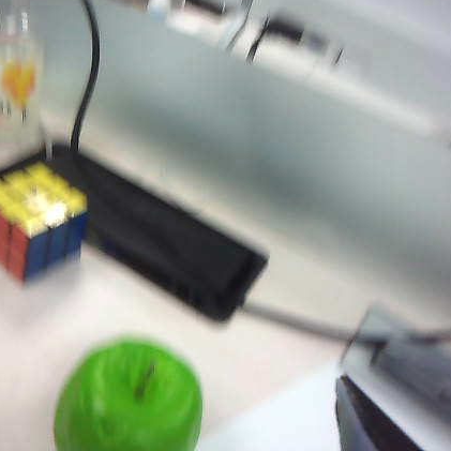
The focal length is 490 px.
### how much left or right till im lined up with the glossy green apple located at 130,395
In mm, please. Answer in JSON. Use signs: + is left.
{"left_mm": 24}

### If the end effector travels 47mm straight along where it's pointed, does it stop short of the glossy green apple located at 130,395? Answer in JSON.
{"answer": true}

